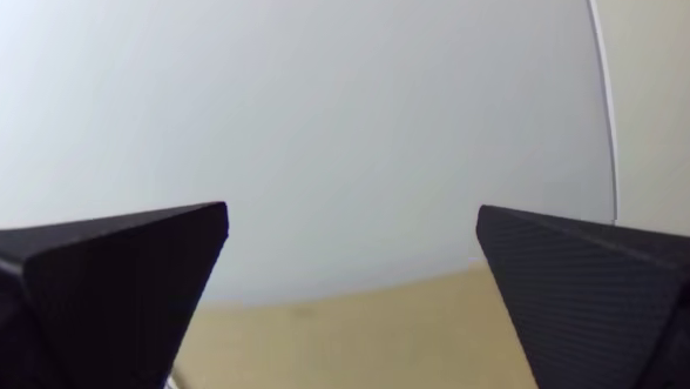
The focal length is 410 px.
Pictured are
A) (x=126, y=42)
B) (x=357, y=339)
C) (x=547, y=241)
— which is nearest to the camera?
(x=547, y=241)

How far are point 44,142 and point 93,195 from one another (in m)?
0.140

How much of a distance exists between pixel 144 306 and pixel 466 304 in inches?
19.12

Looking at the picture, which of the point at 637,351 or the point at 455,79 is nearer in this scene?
the point at 637,351

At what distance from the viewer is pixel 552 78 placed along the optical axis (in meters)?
0.609

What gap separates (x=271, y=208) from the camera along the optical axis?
612mm

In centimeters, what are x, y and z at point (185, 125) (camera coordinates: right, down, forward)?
(-24.5, -9.9, 58.2)

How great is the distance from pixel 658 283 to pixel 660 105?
2.821ft

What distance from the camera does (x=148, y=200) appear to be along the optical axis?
598 millimetres

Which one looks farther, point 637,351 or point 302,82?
point 302,82

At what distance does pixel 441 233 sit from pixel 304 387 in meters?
0.347

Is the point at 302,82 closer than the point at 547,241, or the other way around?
the point at 547,241

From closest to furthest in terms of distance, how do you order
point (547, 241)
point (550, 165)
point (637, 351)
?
point (637, 351) < point (547, 241) < point (550, 165)

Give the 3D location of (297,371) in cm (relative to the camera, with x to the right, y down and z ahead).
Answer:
(-5.2, 19.8, 41.4)

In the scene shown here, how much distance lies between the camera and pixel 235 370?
16.71 inches

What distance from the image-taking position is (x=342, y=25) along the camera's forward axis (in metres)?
0.572

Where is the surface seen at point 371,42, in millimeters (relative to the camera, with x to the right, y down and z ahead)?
(40, -228, 580)

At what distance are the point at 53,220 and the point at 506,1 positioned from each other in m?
0.887

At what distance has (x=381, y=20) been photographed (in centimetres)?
57.5

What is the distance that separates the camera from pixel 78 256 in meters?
0.053

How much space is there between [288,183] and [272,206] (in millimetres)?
42

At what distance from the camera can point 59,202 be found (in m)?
0.589

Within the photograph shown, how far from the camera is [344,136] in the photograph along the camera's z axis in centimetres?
60.1
